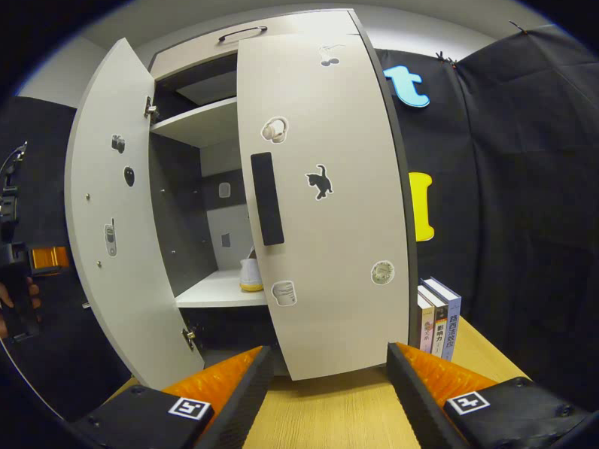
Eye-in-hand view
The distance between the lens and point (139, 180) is 40.4 centimetres.
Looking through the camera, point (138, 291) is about 35.4 centimetres away.
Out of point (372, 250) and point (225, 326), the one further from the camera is point (225, 326).
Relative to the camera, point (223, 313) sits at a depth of 68.3 centimetres.
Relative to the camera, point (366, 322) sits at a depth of 40.0 centimetres.
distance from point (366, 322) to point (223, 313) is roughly 47.6 centimetres
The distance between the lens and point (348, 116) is 36.6 centimetres.
